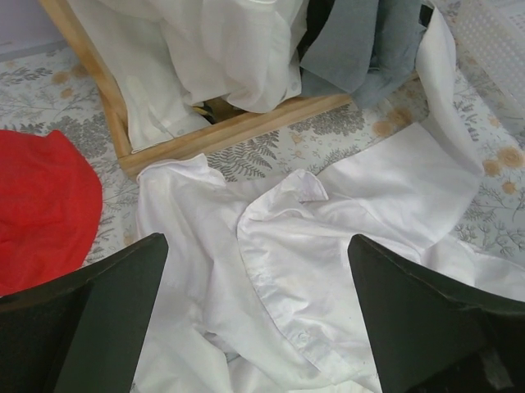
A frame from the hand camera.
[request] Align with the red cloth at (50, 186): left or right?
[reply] Left
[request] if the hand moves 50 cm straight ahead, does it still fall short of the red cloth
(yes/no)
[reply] No
